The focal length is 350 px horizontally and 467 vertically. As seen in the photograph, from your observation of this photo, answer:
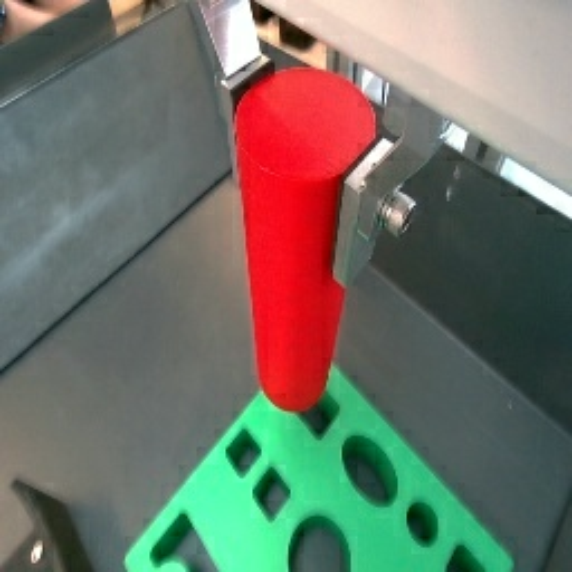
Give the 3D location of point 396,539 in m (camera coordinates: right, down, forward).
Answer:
(0.098, 0.160, 0.290)

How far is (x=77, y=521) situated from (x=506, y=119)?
0.44m

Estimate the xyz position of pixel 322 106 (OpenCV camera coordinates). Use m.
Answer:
(0.016, -0.049, 0.127)

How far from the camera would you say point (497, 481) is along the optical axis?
0.35 metres

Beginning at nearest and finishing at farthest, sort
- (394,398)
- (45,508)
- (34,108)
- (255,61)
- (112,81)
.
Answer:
(255,61) < (45,508) < (394,398) < (34,108) < (112,81)

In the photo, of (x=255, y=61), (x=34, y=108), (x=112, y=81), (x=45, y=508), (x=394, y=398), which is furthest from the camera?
(x=112, y=81)

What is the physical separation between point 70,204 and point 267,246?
446 mm

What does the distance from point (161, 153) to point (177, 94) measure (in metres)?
0.07

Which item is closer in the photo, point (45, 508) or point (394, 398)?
point (45, 508)

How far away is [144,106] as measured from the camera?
0.51 meters

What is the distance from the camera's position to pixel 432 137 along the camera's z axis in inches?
3.78

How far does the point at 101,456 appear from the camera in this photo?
38.8cm

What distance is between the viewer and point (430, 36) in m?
0.07

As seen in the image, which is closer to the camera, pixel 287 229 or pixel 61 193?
pixel 287 229

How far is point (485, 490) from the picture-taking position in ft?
1.14

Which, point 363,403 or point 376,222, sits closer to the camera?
point 376,222

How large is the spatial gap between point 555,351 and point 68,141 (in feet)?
1.99

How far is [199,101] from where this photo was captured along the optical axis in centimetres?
55.3

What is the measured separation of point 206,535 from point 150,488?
0.332ft

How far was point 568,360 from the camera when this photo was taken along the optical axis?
1.103ft

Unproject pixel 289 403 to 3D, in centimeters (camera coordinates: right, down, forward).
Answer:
(0.6, 5.5, 21.6)

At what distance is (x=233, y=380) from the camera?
418mm

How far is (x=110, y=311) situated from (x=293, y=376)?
37.0 centimetres
